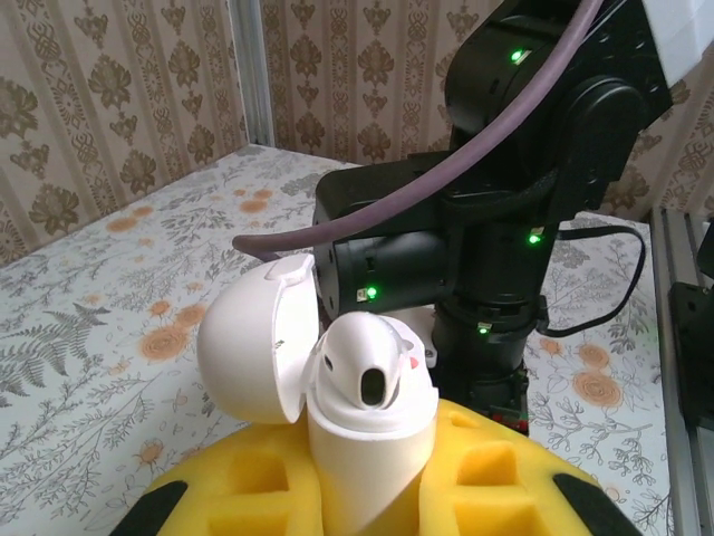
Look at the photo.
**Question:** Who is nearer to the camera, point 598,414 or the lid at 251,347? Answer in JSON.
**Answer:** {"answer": "lid at 251,347"}

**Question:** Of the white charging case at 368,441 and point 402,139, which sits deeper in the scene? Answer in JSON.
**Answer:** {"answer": "point 402,139"}

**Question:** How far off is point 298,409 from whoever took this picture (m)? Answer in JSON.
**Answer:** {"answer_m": 0.066}

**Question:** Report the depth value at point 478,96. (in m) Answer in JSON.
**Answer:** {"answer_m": 0.190}

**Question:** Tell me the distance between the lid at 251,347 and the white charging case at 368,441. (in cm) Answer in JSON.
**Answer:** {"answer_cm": 2.0}

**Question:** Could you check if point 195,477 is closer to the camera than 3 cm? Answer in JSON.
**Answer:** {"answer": false}

